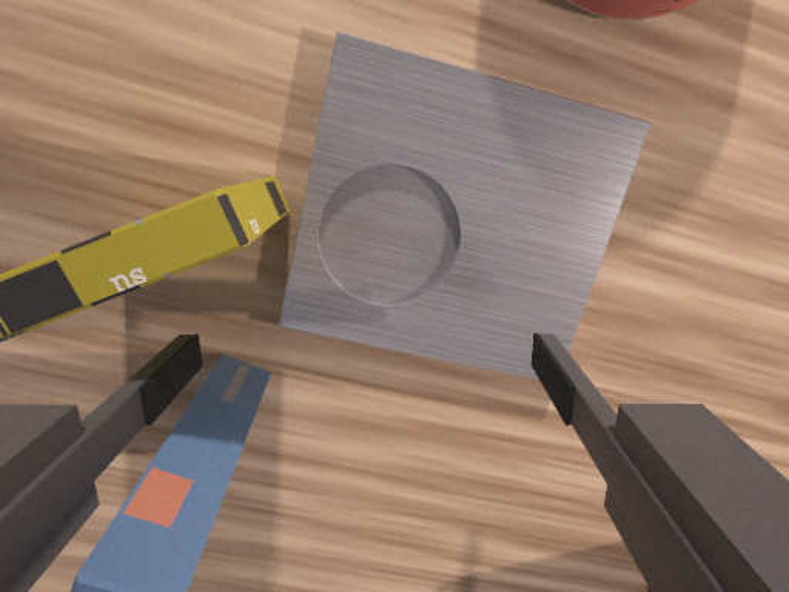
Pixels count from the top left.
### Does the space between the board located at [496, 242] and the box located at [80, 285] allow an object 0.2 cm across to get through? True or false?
true

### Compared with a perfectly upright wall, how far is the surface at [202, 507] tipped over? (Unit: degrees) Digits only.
0

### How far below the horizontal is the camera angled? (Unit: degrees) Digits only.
74

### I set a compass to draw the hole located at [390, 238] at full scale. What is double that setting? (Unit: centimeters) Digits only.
4.6

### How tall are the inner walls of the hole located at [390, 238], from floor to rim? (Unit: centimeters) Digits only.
0.4

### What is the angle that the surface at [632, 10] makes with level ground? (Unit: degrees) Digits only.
90

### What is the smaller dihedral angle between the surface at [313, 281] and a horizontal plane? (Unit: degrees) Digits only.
0

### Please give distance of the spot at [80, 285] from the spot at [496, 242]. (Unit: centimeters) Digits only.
11.6

